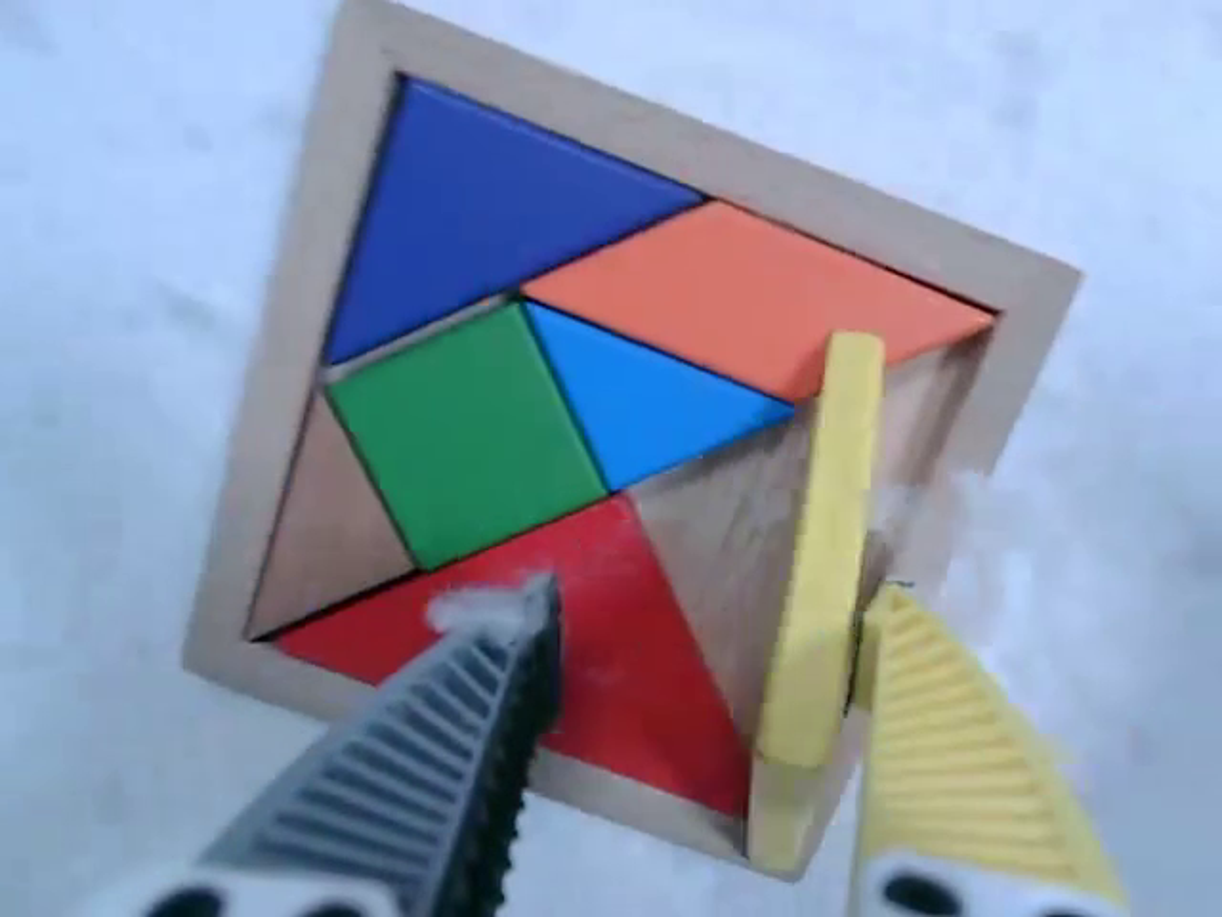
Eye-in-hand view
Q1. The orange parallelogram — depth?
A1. Approximately 0.14 meters.

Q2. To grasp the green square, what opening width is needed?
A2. Approximately 0.04 meters.

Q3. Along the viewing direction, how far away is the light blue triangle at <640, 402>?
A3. Approximately 0.15 meters.

